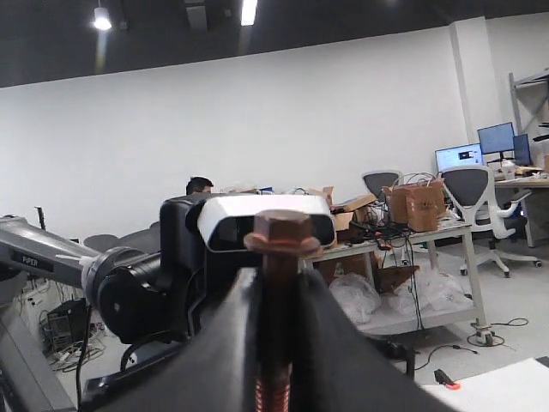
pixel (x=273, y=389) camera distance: 0.11 m
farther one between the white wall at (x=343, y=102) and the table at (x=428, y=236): the white wall
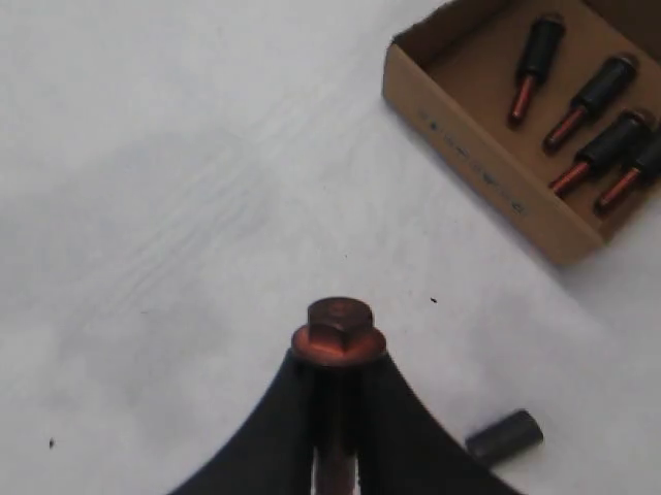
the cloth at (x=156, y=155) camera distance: 0.29 m
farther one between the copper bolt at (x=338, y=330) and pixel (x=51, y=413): pixel (x=51, y=413)
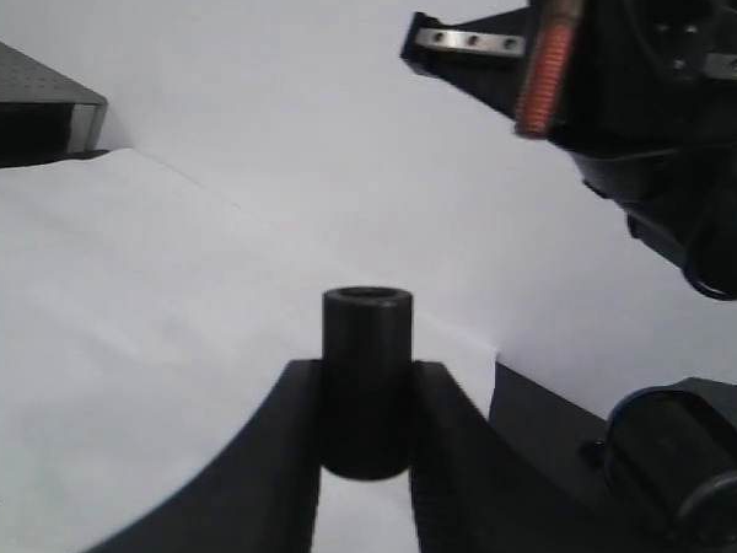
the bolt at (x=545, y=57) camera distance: 0.18 m
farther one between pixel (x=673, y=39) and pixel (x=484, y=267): pixel (x=484, y=267)
